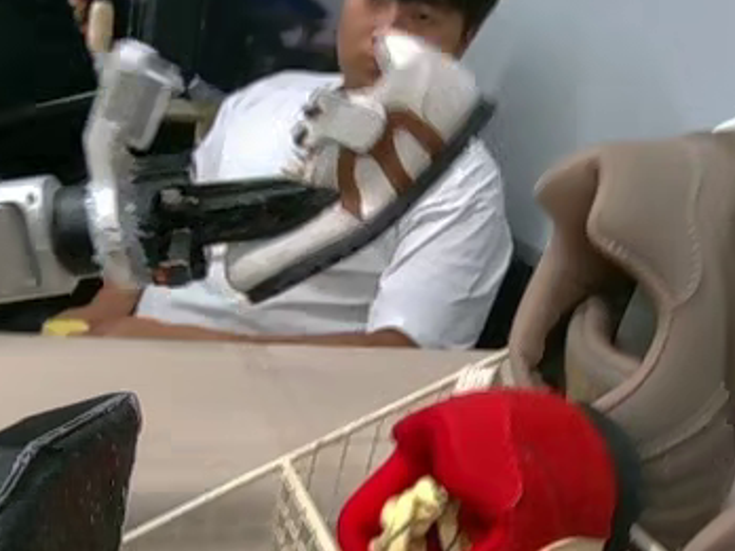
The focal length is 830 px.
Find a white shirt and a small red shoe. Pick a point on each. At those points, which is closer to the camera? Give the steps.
White shirt: pixel (427, 279), depth: about 96.2 cm
Small red shoe: pixel (484, 539), depth: about 21.6 cm
Compare the depths: 21.6 < 96.2
Closer: small red shoe
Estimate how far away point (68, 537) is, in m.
0.078
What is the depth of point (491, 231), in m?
0.986
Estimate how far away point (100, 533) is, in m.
0.087
